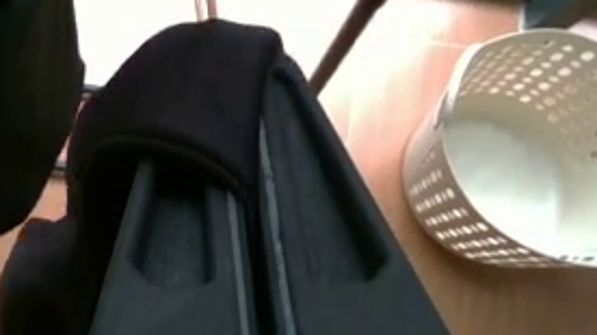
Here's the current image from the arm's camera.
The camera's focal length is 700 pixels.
1. Could you estimate how far point [496, 119] is from the camera (metres)? Number only.
1.43
2. I'd like the distance from the camera to point [554, 305]. Report lengths in metres. Number only.
1.42
3. Give me the range from the camera to point [531, 169]. Report lengths in metres. Number only.
1.43
4. I'd like the distance from the camera to point [528, 271]. Report lengths in metres. Number only.
1.42
5. I need to know: is point [593, 163] over 0.7 metres from the camera? Write 1 for yes and 0 for no.
1
6. Depth reading at point [180, 3] (metres)? Number only.
1.40
7. How far is point [399, 165] from where the picture was taken (metres)? Number only.
1.41
